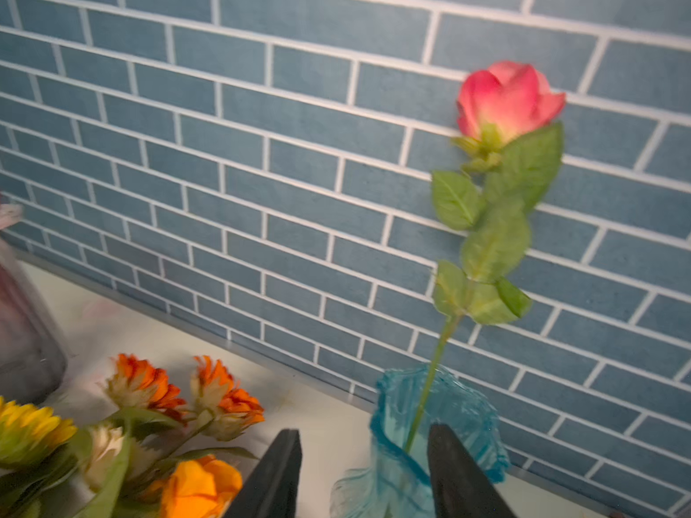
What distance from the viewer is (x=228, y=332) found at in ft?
1.580

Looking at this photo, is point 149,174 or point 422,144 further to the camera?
point 149,174

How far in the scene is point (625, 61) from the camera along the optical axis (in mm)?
219

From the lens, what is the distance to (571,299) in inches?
11.46

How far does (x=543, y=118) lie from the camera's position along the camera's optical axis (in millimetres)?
205

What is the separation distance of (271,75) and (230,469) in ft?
1.193

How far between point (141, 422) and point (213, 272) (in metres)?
0.199

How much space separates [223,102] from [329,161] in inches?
5.28

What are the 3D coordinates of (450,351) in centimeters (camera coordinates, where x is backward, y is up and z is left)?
(-35.5, -10.5, -12.8)

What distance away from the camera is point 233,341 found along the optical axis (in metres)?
0.485

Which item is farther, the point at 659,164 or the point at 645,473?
the point at 645,473

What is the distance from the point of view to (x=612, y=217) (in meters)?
0.256

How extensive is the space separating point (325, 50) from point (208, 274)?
1.042 ft

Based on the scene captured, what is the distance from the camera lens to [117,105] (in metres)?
0.387

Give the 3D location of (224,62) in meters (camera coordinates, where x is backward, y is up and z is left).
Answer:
(-0.324, 0.191, 0.126)

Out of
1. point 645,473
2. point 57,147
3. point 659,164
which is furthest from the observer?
point 57,147

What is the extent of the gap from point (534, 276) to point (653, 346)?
0.432ft

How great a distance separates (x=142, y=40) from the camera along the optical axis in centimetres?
34.5

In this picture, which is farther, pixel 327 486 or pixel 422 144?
pixel 327 486

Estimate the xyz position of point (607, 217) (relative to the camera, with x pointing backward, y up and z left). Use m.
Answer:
(-0.257, 0.034, -0.232)

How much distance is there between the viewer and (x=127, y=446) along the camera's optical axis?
22.2 cm

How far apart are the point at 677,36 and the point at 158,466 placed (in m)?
0.522

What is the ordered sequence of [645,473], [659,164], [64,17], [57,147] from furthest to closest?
[57,147] > [64,17] > [645,473] > [659,164]
